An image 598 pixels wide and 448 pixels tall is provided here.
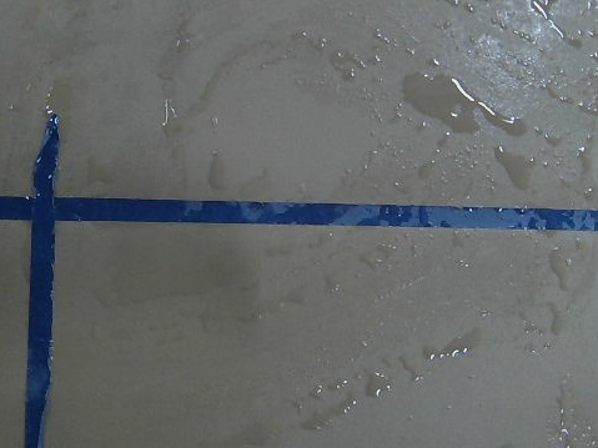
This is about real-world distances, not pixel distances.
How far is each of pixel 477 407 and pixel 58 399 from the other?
18.6 cm

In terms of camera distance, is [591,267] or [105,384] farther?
[591,267]

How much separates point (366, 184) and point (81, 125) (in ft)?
0.419

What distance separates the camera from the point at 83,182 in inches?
10.02

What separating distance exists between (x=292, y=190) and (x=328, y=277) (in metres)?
0.043

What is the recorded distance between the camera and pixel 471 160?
27.2 centimetres

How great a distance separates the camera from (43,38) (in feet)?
0.846

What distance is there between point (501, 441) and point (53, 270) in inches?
8.45

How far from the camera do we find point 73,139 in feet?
0.839

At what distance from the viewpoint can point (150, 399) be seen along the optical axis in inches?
9.82

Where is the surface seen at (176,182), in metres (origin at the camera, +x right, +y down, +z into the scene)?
(-0.054, -0.018, 0.259)

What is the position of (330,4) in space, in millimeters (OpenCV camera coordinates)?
(14, -101, 272)

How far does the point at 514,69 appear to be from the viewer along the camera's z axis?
0.913 ft

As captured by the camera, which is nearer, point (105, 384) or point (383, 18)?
point (105, 384)

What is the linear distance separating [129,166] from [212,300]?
2.71 inches

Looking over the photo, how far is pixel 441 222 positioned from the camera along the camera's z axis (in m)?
0.268

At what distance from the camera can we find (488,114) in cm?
27.5

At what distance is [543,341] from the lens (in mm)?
268

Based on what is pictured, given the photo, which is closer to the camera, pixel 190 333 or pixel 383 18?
pixel 190 333

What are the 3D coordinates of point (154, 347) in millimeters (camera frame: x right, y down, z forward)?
(-63, 54, 251)

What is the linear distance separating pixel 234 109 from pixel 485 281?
14.0cm
